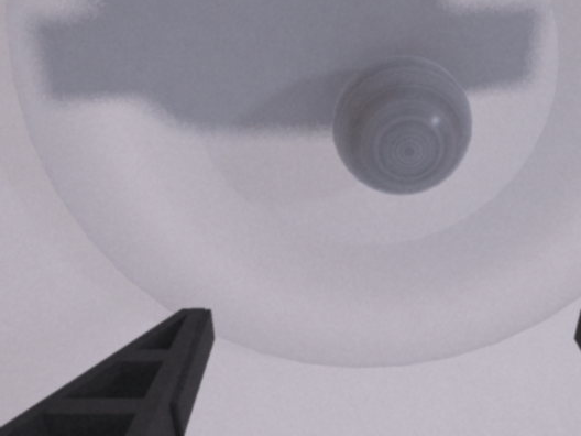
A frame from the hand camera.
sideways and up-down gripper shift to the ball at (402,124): right: 0.2 in and up: 0.8 in
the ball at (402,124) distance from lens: 5.6 in
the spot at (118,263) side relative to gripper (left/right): left
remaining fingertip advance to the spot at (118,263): 3.1 in
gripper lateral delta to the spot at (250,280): left: 1.8 in
